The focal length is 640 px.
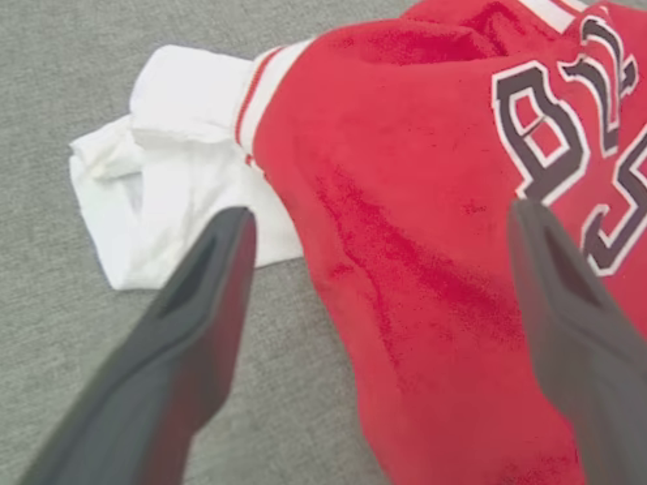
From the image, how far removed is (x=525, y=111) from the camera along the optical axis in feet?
0.632

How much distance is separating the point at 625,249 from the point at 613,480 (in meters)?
0.177

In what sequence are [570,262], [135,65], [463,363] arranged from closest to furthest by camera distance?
[570,262], [463,363], [135,65]

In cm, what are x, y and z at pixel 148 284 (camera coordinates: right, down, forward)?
(-5.8, 1.4, 22.5)

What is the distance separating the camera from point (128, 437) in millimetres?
72

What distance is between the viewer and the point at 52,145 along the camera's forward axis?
0.258m

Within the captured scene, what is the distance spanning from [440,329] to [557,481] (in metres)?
0.048

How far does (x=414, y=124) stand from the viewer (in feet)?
0.623

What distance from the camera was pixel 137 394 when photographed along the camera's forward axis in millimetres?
76

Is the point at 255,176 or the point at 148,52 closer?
the point at 255,176

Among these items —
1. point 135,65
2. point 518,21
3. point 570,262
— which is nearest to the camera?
point 570,262

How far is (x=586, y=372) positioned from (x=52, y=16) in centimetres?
29.9

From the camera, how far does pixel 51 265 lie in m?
0.233

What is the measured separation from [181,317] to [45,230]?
0.176 metres

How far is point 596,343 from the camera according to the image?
0.072 meters

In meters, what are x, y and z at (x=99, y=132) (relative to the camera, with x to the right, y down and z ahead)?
(-0.083, -0.042, 0.247)

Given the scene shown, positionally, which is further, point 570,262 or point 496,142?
point 496,142

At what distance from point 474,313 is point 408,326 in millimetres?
18

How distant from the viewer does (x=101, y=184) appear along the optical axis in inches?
9.66

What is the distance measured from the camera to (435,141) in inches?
7.42

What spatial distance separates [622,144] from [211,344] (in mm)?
205

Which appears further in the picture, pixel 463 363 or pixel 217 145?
pixel 217 145

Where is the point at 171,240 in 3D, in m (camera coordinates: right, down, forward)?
(-0.051, -0.001, 0.226)
